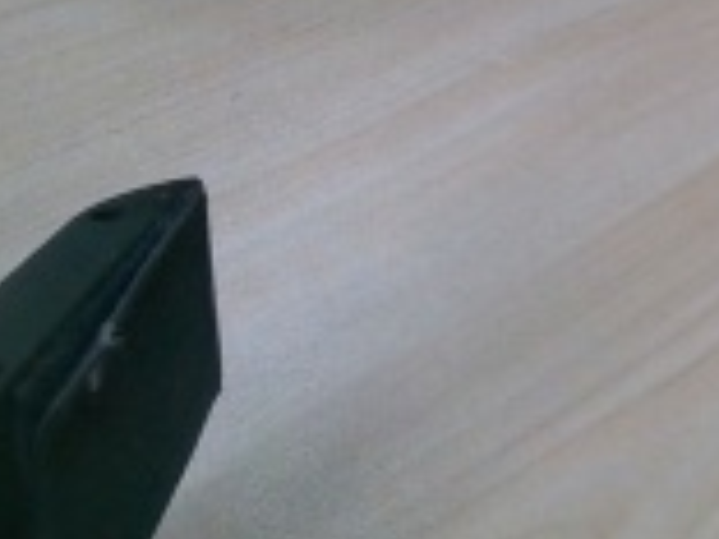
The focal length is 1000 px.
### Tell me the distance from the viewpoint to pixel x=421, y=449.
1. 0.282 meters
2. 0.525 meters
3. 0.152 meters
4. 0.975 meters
3

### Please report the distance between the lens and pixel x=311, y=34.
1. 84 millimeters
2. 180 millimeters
2

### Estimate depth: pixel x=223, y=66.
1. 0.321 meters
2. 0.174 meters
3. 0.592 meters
2

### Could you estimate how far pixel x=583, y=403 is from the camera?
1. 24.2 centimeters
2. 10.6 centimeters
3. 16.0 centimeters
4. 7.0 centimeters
3

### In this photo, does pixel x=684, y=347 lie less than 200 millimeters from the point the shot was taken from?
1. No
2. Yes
2

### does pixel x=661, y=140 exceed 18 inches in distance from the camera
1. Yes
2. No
2

